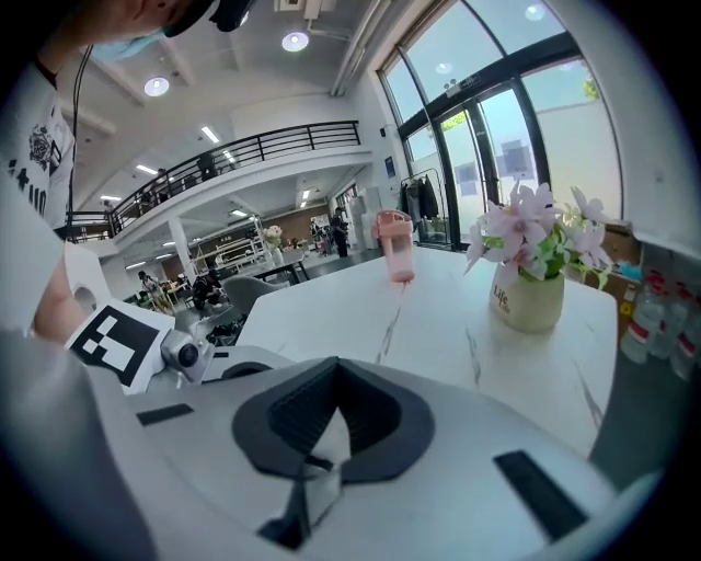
1. Give the depth of the surface at <305, 418> relative to the camera.
a) 7 mm
b) 71 mm
c) 15 mm
d) 33 mm
b
2. From this vantage point, how far off is the surface at <482, 338>?
a) 187 mm
b) 296 mm
a
3. Out of the surface at <214, 248> and the surface at <487, 216>, which is closer in?
a) the surface at <214, 248>
b) the surface at <487, 216>
b
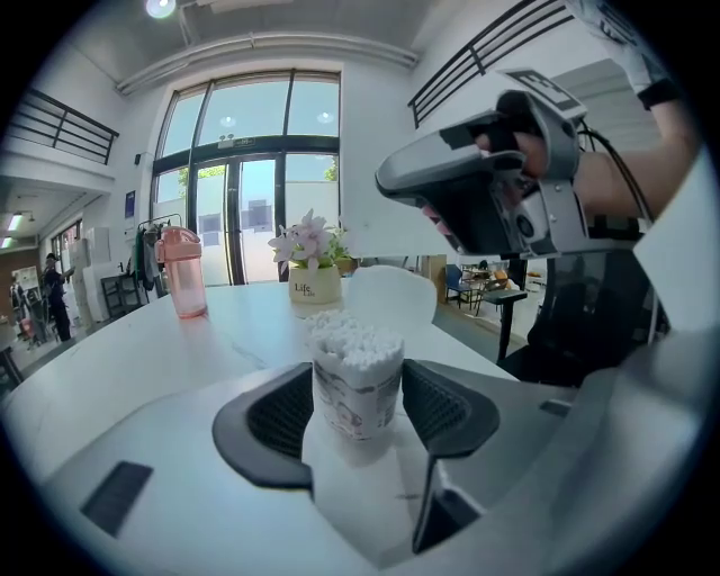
4. Give the depth of the surface at <456, 297> relative to the camera.
a) 1599 mm
b) 5392 mm
c) 871 mm
d) 2936 mm
d
5. From this vantage point, how far off is the surface at <251, 243>?
a) 1146 mm
b) 9308 mm
c) 2304 mm
d) 4631 mm
c
